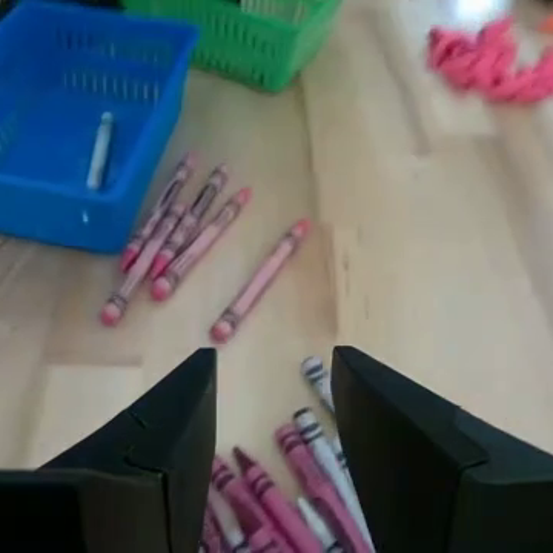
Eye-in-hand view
Q1. Relative to where the hand is now, is the pink crayon at [217, 178] left or right?
A1. left

Q2. Camera distance of the pink crayon at [217, 178]?
A2. roughly 29.3 cm

Q3. Quick check: fingertips to the green basket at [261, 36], along the approach axis, how far?
A3. roughly 26.1 cm

Q4. In image terms, is the pinkish-red crayon at [166, 283] left of the end effector? (yes/no)
A4. yes

Q5. Looking down the gripper's axis, how far ahead of the tips is the pinkish-red crayon at [166, 283]?
A5. roughly 13.4 cm

Q6. Where does the green basket lie vertically with respect to the gripper's line of approach, according to the wrist camera?
A6. up by 9.0 cm

